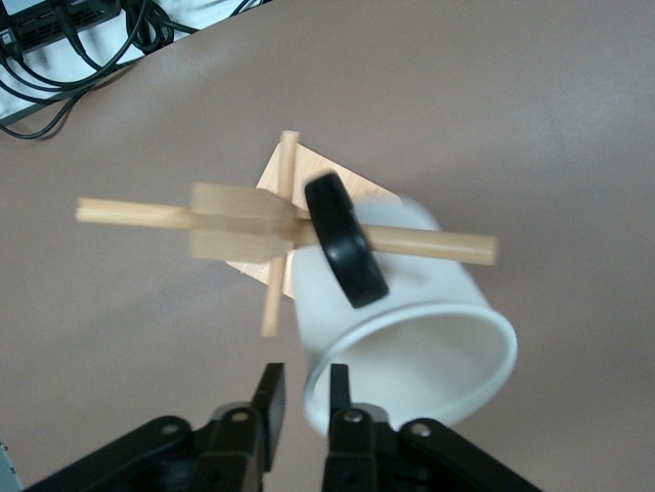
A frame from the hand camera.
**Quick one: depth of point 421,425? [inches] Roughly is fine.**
4 inches.

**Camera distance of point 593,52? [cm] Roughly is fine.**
45 centimetres.

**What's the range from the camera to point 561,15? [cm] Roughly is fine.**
45 centimetres.

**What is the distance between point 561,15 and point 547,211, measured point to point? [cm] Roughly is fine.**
22 centimetres.

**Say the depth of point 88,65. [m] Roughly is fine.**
0.47 metres.

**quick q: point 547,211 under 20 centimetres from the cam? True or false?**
False.

